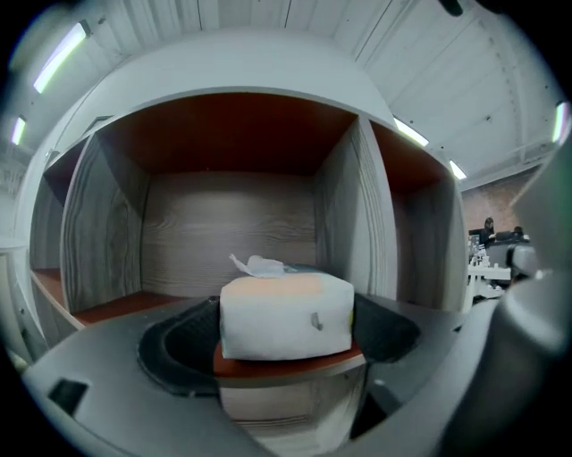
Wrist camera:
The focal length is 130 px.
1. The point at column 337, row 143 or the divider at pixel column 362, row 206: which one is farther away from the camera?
point at column 337, row 143
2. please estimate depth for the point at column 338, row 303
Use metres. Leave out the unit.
0.072
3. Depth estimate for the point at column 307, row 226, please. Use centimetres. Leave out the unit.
21.1
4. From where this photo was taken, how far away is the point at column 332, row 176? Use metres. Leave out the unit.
0.159
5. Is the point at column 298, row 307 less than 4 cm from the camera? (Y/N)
N
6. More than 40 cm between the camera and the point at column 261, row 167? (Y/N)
N
